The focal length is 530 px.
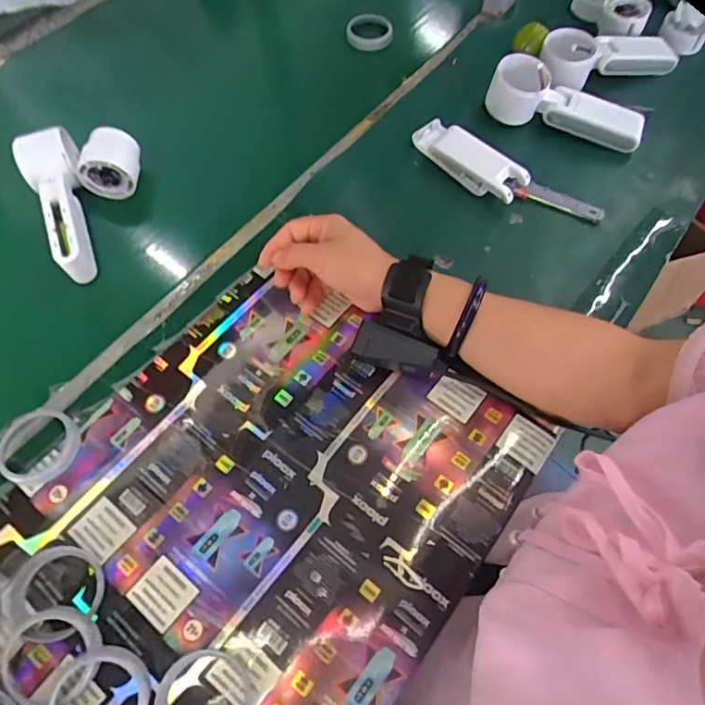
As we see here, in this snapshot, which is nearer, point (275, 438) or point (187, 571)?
point (187, 571)

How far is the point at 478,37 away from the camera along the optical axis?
636 mm

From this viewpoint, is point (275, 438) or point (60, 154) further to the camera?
point (60, 154)

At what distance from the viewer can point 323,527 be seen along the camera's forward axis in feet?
1.335

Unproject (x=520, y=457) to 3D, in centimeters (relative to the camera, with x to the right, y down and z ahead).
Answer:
(13.4, 8.4, 42.1)

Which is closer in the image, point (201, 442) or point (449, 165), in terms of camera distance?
point (201, 442)

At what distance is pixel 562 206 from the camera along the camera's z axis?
525mm

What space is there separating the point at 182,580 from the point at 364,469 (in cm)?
15.3

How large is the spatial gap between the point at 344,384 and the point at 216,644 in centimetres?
21.1

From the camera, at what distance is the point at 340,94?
1.127 metres

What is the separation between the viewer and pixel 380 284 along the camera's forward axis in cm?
43.1

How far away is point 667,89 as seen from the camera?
58.2 cm

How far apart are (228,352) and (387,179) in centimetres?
24.5

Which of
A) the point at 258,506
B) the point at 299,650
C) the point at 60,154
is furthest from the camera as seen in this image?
the point at 60,154

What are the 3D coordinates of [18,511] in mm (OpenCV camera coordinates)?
(-248, 118, 407)

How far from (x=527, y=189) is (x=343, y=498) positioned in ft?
1.156

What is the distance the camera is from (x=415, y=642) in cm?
36.9

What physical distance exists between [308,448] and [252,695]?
0.559ft

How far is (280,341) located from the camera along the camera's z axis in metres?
0.480

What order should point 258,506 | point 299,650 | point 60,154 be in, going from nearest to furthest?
point 299,650 < point 258,506 < point 60,154

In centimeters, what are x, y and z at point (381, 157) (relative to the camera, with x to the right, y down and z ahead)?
(3.1, -20.6, 55.7)

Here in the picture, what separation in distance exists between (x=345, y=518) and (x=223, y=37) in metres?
0.914

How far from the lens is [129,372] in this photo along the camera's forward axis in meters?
0.461
